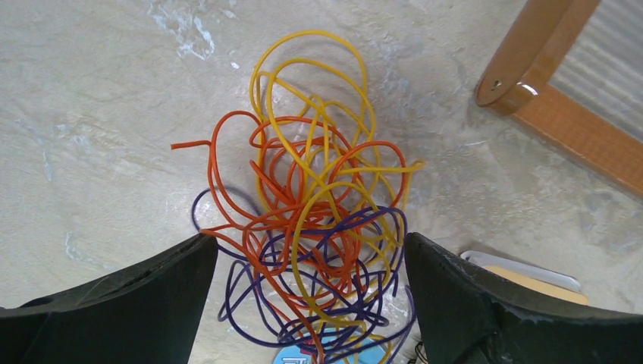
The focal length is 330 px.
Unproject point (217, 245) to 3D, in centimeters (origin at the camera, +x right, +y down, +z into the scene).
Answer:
(-4.9, 2.7, 14.6)

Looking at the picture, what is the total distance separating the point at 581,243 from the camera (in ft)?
0.629

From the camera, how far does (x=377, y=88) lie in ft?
0.564

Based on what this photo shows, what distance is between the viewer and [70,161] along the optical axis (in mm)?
181

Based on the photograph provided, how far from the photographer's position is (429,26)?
165mm

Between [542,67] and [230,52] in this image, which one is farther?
[230,52]

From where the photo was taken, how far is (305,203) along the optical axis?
0.177 m

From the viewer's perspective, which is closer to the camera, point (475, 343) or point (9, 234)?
point (475, 343)

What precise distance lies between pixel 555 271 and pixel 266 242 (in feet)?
0.574

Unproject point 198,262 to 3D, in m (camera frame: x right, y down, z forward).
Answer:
(-0.049, 0.030, 0.124)

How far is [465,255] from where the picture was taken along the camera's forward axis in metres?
0.189

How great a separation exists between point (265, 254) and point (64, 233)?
0.120m

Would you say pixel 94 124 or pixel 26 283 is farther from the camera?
pixel 26 283

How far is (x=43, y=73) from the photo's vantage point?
0.170 m

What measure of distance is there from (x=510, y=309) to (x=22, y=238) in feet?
0.825

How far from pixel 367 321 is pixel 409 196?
0.082 m

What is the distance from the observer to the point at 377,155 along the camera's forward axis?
0.178 metres

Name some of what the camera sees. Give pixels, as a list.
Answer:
- cables (319, 220)
